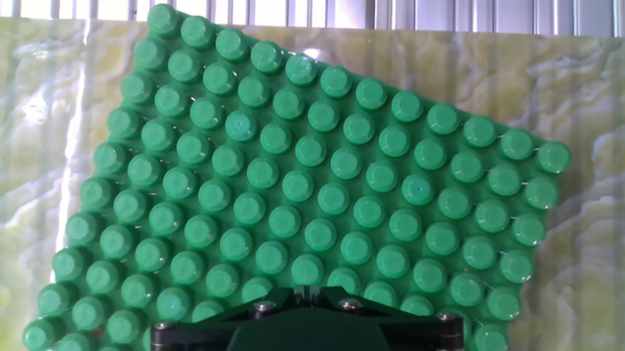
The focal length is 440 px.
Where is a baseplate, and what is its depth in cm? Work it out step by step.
Pixel: (289, 175)
Endpoints: (94, 175), (509, 321)
Span in the image = sqrt((509 - 94)^2 + (321 - 175)^2) = 440 px
Actual span: about 36.6 cm
Distance = focal length * actual span / span in the image = 440 * 36.6 / 440 = 36.6 cm
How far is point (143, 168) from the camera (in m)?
0.371
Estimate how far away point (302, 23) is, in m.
0.444
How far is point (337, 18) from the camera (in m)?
0.444
